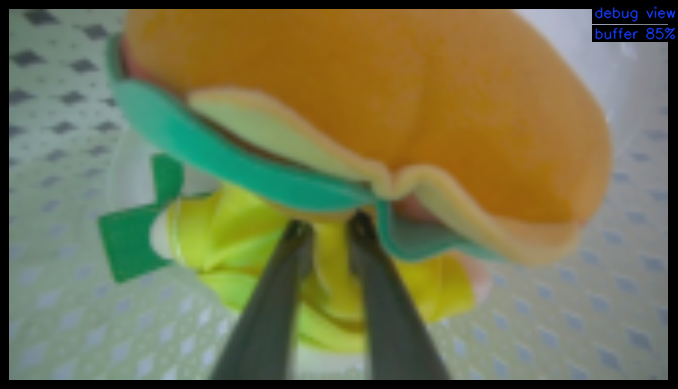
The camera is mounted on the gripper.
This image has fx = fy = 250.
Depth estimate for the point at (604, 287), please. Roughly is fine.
6 in
